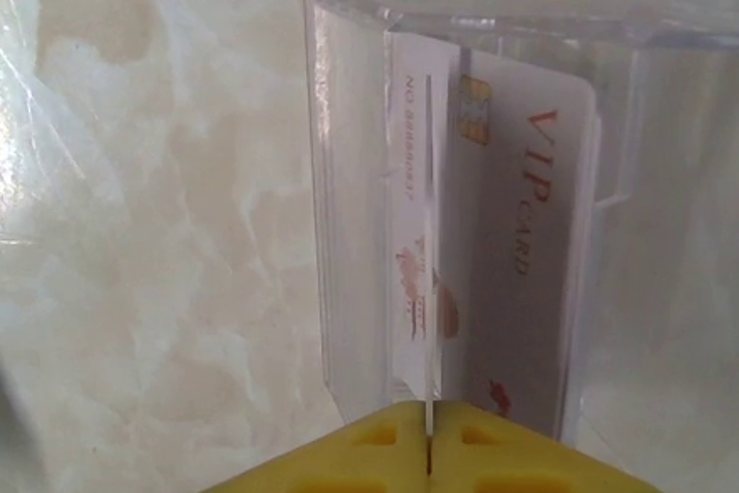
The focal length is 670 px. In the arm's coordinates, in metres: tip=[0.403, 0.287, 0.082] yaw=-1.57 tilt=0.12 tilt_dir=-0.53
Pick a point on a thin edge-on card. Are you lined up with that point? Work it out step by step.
Thin edge-on card: at (414, 231)
Where the gripper would land: (416, 287)
Error right in the image ≈ 0.000 m
Error up in the image ≈ 0.011 m
Image right, in the arm's axes = (cos(yaw), sin(yaw)) = (cos(-1.57), sin(-1.57)) = (0.001, -1.000)
Image up, in the arm's axes = (-sin(yaw), cos(yaw)) = (1.000, 0.001)
Move = error right × image right + error up × image up = 0.000 × (0.001, -1.000) + 0.011 × (1.000, 0.001) = (0.011, 0.000) m
New position = tip + move = (0.403, 0.287) + (0.011, 0.000) = (0.414, 0.287) m
Length of the move = √(0.011² + 0.000²) = 0.011 m
Lined up (within 0.02 m)? 0.011 < 0.02, so yes
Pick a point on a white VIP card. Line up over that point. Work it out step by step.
White VIP card: at (529, 197)
Where the gripper would land: (416, 287)
Error right in the image ≈ 0.018 m
Error up in the image ≈ 0.026 m
Image right, in the arm's axes = (cos(yaw), sin(yaw)) = (cos(-1.57), sin(-1.57)) = (0.001, -1.000)
Image up, in the arm's axes = (-sin(yaw), cos(yaw)) = (1.000, 0.001)
Move = error right × image right + error up × image up = 0.018 × (0.001, -1.000) + 0.026 × (1.000, 0.001) = (0.026, -0.018) m
New position = tip + move = (0.403, 0.287) + (0.026, -0.018) = (0.429, 0.269) m
Length of the move = √(0.026² + (-0.018)²) = 0.032 m
Lined up to begin with (within 0.02 m)? 0.032 ≥ 0.02, so no
